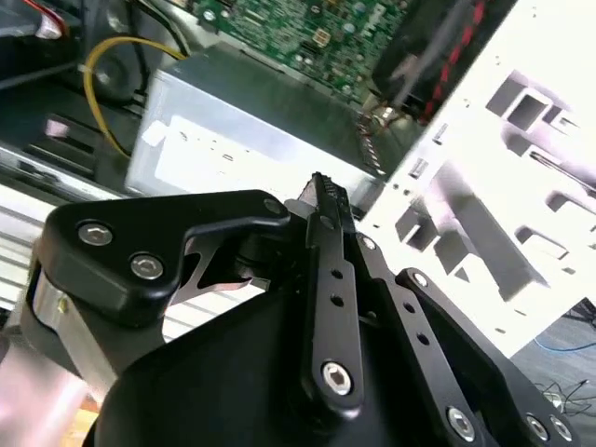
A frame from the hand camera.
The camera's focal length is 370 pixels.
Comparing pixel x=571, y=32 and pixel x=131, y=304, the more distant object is pixel x=571, y=32.
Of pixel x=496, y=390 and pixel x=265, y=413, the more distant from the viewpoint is pixel x=496, y=390.
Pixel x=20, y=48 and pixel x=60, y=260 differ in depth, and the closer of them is pixel x=60, y=260.
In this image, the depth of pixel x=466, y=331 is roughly 0.102 meters.
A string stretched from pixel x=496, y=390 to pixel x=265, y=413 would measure 0.060 meters.
